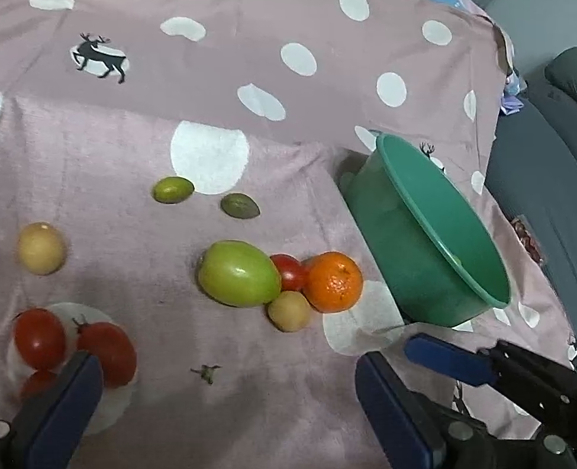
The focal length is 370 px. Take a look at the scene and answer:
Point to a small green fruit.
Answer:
[173, 190]

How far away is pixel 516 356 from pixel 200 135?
27.7 cm

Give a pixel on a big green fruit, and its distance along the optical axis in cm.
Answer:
(237, 273), 20.5 cm

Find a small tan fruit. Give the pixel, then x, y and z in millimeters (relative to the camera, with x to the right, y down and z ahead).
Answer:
(289, 311), at (1, 48, 224)

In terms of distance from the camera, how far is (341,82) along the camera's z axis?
611 millimetres

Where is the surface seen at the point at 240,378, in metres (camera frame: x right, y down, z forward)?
(-0.026, 0.082, 0.195)

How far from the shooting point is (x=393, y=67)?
65.1cm

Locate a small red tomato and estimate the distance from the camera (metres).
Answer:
(286, 272), 0.242 metres

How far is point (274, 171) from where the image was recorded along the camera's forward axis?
12.57 inches

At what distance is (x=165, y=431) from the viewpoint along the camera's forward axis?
151 millimetres

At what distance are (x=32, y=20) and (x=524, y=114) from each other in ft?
3.696

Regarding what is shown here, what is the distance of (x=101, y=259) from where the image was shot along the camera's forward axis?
19.0cm

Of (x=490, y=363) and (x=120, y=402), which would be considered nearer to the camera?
(x=120, y=402)

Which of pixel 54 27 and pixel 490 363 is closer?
pixel 490 363

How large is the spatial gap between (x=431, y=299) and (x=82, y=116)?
0.300 m

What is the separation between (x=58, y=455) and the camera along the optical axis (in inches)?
2.46

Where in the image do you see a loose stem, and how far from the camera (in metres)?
(206, 373), 0.185 metres

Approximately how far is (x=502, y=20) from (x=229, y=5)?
1.332 m

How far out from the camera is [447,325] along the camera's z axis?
299 millimetres

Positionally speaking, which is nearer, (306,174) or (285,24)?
(306,174)

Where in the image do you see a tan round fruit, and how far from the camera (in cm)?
(41, 248), 15.2 cm

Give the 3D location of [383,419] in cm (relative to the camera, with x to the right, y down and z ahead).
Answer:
(2.8, 5.0, 8.9)

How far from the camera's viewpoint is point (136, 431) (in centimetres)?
14.2
